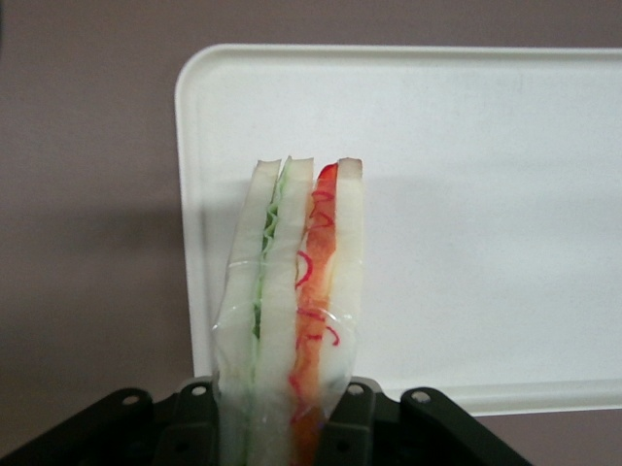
Operator: Depth reading at the point at (183, 189), in cm?
Robot: 25.4
Operator: Along the viewing direction, how far away is the point at (141, 169), in cm?
Robot: 25.6
Operator: How far from the camera would you say the point at (550, 395) is, in cm?
Robot: 30.4
Operator: What depth would a depth sensor at the camera report for the point at (424, 287), in cm?
Robot: 28.1
Operator: Find the distance between the point at (386, 17) and the camera. (in cm)
Robot: 24.9
